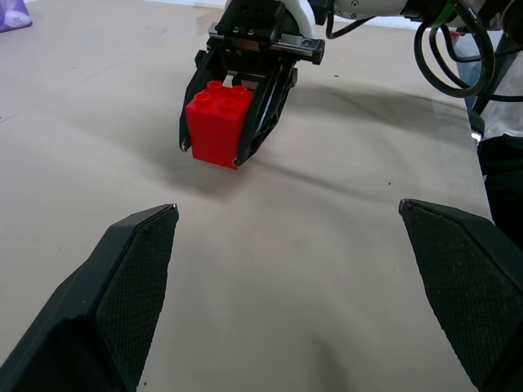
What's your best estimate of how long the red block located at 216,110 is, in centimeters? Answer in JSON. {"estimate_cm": 5.0}
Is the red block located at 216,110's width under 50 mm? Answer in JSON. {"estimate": true}
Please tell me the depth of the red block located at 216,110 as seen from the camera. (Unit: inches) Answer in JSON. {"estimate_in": 7.4}
